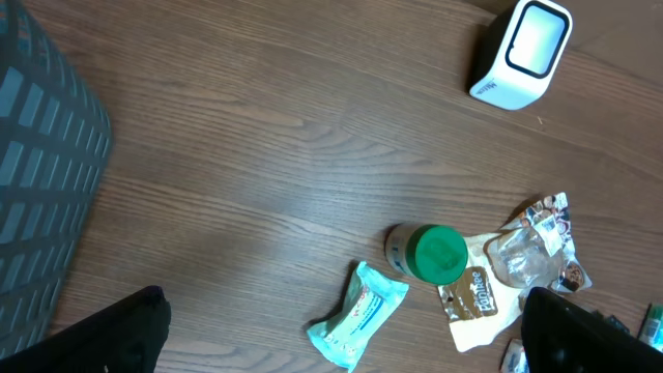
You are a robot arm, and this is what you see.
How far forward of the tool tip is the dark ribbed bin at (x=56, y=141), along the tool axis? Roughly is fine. 17 centimeters
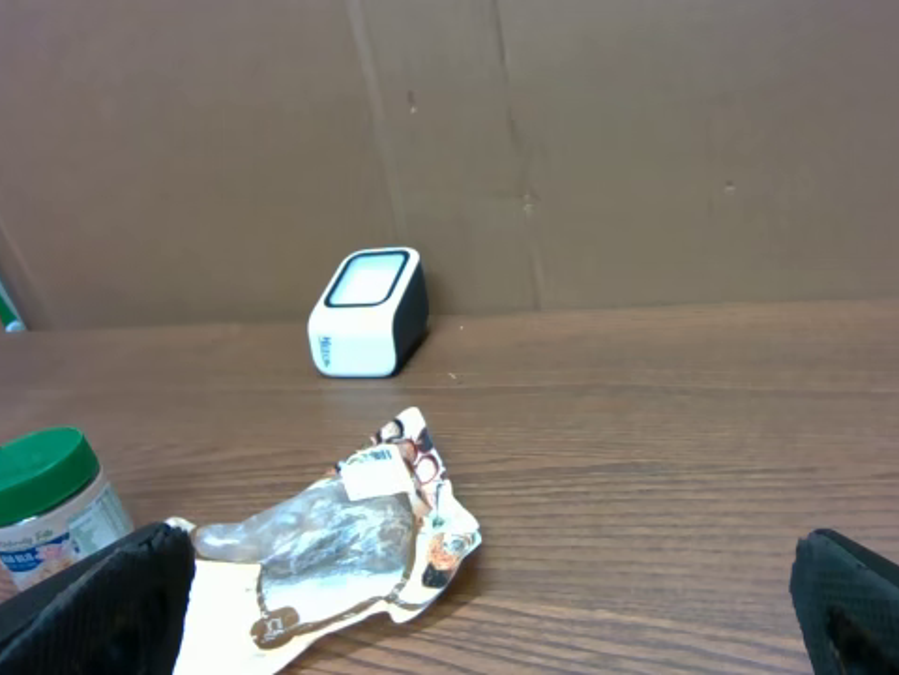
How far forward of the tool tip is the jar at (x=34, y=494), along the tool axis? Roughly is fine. 20 centimeters
